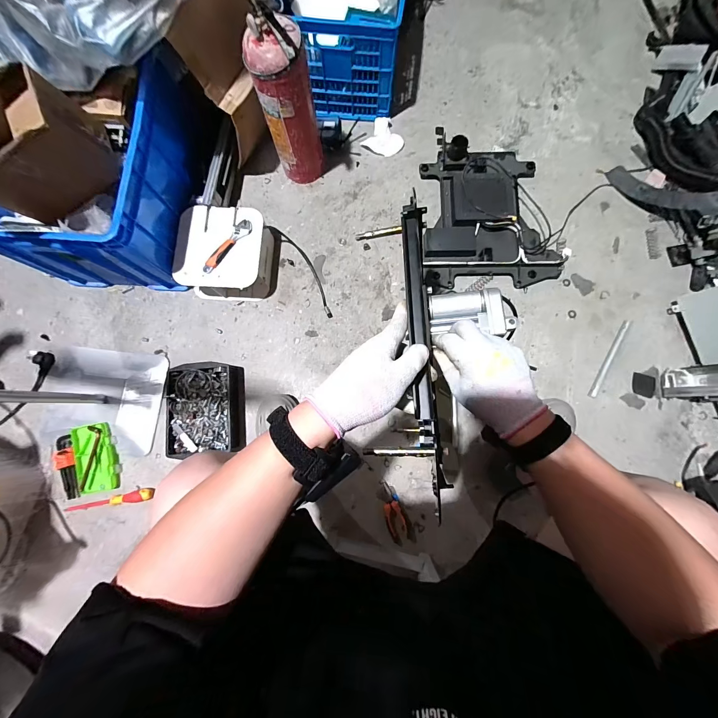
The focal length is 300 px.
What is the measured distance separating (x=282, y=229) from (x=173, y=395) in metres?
0.592

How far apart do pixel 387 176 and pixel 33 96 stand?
83.8cm

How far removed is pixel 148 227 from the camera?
0.767 m

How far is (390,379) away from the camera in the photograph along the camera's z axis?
28.7 cm

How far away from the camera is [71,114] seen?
0.662 meters

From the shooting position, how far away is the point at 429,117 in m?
1.004

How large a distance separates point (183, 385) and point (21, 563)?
2.139 feet

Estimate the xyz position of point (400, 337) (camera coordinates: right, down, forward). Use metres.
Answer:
(0.044, -0.023, 0.326)

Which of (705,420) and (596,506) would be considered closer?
(596,506)

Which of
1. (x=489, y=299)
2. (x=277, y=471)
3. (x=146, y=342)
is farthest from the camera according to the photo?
(x=146, y=342)

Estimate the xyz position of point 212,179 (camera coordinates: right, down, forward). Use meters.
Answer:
(-0.434, -0.532, 0.901)

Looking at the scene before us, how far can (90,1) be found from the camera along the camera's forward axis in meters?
0.581

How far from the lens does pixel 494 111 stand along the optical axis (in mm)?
998

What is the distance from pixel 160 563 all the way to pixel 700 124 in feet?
5.165

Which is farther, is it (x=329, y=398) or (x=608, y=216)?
(x=608, y=216)

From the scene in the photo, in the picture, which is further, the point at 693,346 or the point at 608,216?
the point at 608,216

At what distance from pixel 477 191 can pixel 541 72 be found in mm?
527

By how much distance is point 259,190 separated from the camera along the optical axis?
3.280ft

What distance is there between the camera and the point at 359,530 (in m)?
0.824

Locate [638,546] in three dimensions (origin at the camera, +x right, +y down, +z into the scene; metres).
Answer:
(0.258, 0.173, 0.279)

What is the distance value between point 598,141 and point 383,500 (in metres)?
1.293

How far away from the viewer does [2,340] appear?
997 mm

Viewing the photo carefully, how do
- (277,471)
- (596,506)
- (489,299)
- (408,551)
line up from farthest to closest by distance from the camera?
1. (408,551)
2. (489,299)
3. (596,506)
4. (277,471)
